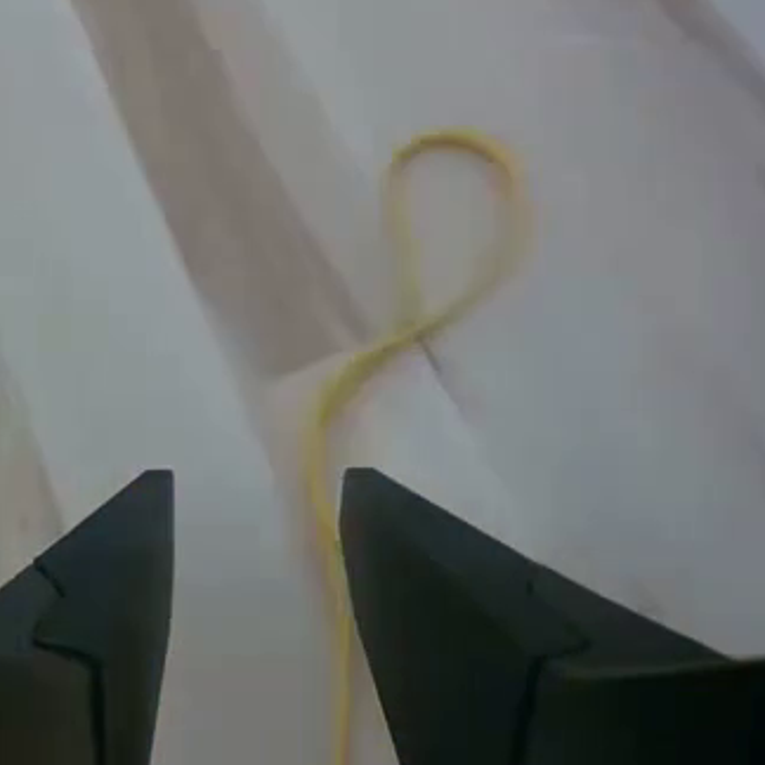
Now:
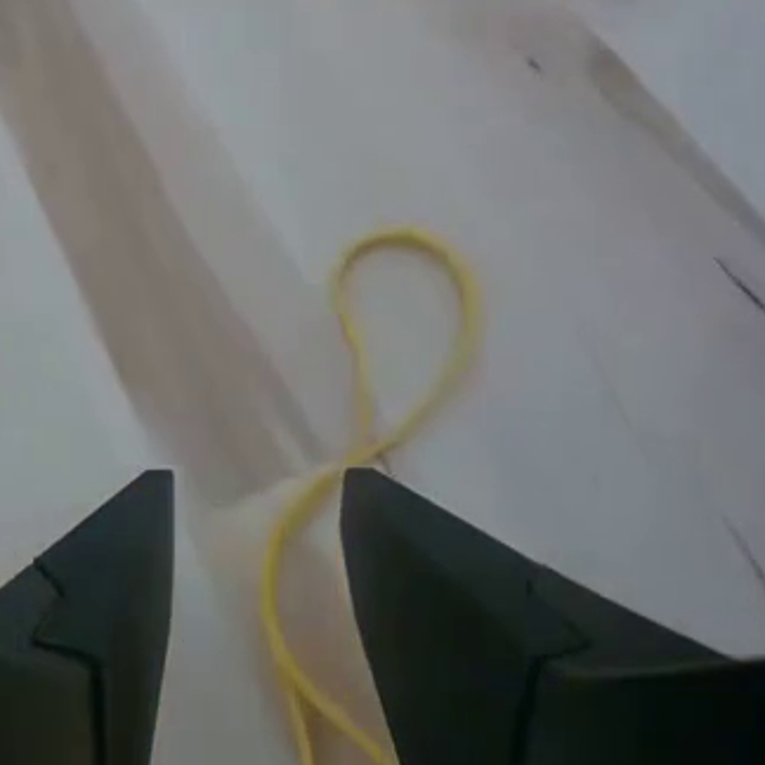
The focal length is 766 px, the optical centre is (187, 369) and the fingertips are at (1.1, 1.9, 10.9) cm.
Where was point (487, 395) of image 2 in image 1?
[525, 288]
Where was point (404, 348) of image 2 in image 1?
[450, 242]
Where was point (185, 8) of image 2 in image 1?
out of view
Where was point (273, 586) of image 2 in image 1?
[318, 449]
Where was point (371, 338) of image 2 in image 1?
[420, 232]
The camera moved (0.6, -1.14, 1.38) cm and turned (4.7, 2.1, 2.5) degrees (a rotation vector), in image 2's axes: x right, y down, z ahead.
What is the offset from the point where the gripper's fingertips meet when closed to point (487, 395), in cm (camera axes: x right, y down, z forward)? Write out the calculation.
Same point in image 1: (525, 288)
Lens distortion: small
Without the rotation = (525, 288) rotated by (-4.7, -2.1, -2.5) degrees = (488, 338)
Shift in y = 338 − 395 = -57 px
Pixels from centre = 338 − 369 = -31 px
Depth = (focal length × move down − pixels from centre × move ahead) / shift = (766 × (-1.14) − (-31) × 1.38) / (-57) = (-873.24 − (-42.78)) / (-57) = -830.46 / (-57) = 14.6 cm
Right of the camera = (x − centre x) × depth / focal length = (487 − 187) × 14.6 / 766 = 5.7 cm
Down from the camera = (y − centre y) × depth / focal length = (395 − 369) × 14.6 / 766 = 0.5 cm
From the fingertips = (right, down, depth) − fingertips = (5.7, 0.5, 14.6) − (1.1, 1.9, 10.9) = (4.6, -1.4, 3.7) cm
Would closing now pinch that exact spot? no
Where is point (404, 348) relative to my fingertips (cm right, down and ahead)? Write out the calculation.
Same point in image 1: (450, 242)
Lens distortion: small
Without the rotation = (450, 242) rotated by (-4.7, -2.1, -2.5) degrees = (412, 296)
Shift in y = 296 − 348 = -52 px
Pixels from centre = 296 − 369 = -73 px
Depth = (focal length × move down − pixels from centre × move ahead) / shift = (766 × (-1.14) − (-73) × 1.38) / (-52) = (-873.24 − (-100.74)) / (-52) = -772.5 / (-52) = 14.9 cm
Right of the camera = (x − centre x) × depth / focal length = (404 − 187) × 14.9 / 766 = 4.2 cm
Down from the camera = (y − centre y) × depth / focal length = (348 − 369) × 14.9 / 766 = -0.4 cm
From the fingertips = (right, down, depth) − fingertips = (4.2, -0.4, 14.9) − (1.1, 1.9, 10.9) = (3.1, -2.3, 4.0) cm
Would closing now pinch that exact spot? no
